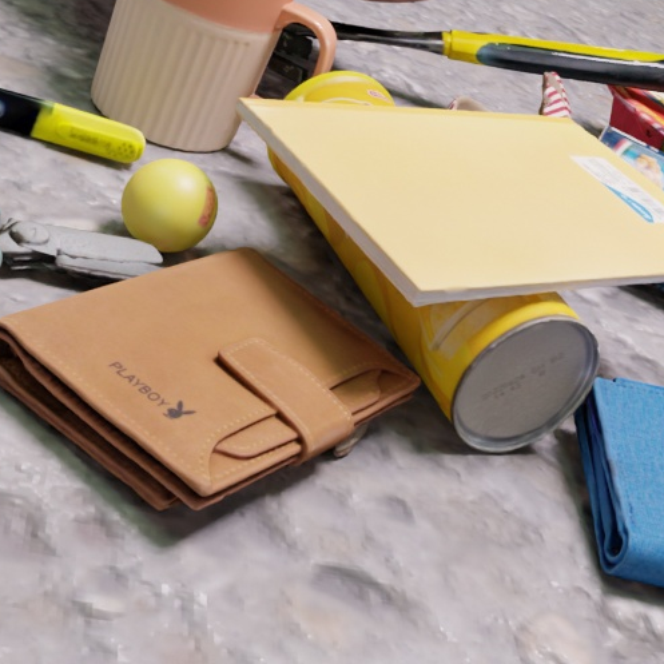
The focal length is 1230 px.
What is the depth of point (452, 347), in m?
0.530
